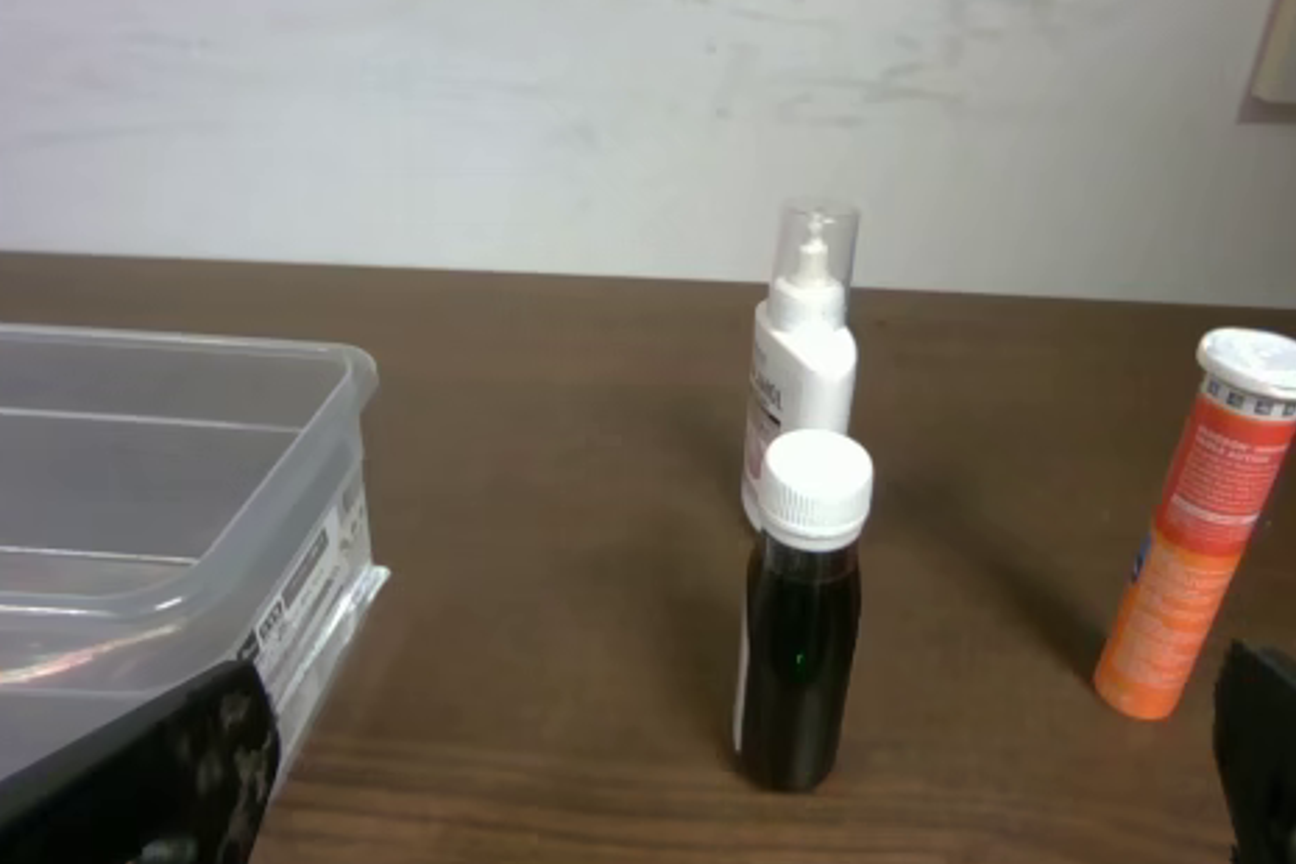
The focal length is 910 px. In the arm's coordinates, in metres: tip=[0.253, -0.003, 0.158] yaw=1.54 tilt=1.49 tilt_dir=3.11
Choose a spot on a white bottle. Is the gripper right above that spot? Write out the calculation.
White bottle: at (806, 352)
Where the gripper would land: below the image
Error right in the image: about 0.038 m
Error up in the image: about 0.234 m
Image right, in the arm's axes = (cos(yaw), sin(yaw)) = (cos(1.54), sin(1.54)) = (0.031, 1.000)
Image up, in the arm's axes = (-sin(yaw), cos(yaw)) = (-1.000, 0.031)
Move = error right * image right + error up * image up = 0.038 * (0.031, 1.000) + 0.234 * (-1.000, 0.031) = (-0.233, 0.045) m
Goal = tip + move = (0.253, -0.003) + (-0.233, 0.045) = (0.020, 0.042) m
Distance to move = sqrt((-0.233)^2 + 0.045^2) = 0.237 m
Lined up (within 0.02 m)? 0.237 >= 0.02, so no
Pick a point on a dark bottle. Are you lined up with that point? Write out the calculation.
Dark bottle: at (801, 634)
Where the gripper would land: below the image
Error right in the image: about 0.029 m
Error up in the image: about 0.117 m
Image right, in the arm's axes = (cos(yaw), sin(yaw)) = (cos(1.54), sin(1.54)) = (0.031, 1.000)
Image up, in the arm's axes = (-sin(yaw), cos(yaw)) = (-1.000, 0.031)
Move = error right * image right + error up * image up = 0.029 * (0.031, 1.000) + 0.117 * (-1.000, 0.031) = (-0.116, 0.033) m
Goal = tip + move = (0.253, -0.003) + (-0.116, 0.033) = (0.137, 0.030) m
Distance to move = sqrt((-0.116)^2 + 0.033^2) = 0.121 m
Lined up (within 0.02 m)? 0.121 >= 0.02, so no
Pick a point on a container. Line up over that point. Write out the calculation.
Container: at (98, 519)
Where the gripper would land: below the image
Error right in the image: about -0.228 m
Error up in the image: about 0.206 m
Image right, in the arm's axes = (cos(yaw), sin(yaw)) = (cos(1.54), sin(1.54)) = (0.031, 1.000)
Image up, in the arm's axes = (-sin(yaw), cos(yaw)) = (-1.000, 0.031)
Move = error right * image right + error up * image up = -0.228 * (0.031, 1.000) + 0.206 * (-1.000, 0.031) = (-0.213, -0.222) m
Goal = tip + move = (0.253, -0.003) + (-0.213, -0.222) = (0.040, -0.225) m
Distance to move = sqrt((-0.213)^2 + (-0.222)^2) = 0.308 m
Lined up to begin with (within 0.02 m)? 0.308 >= 0.02, so no
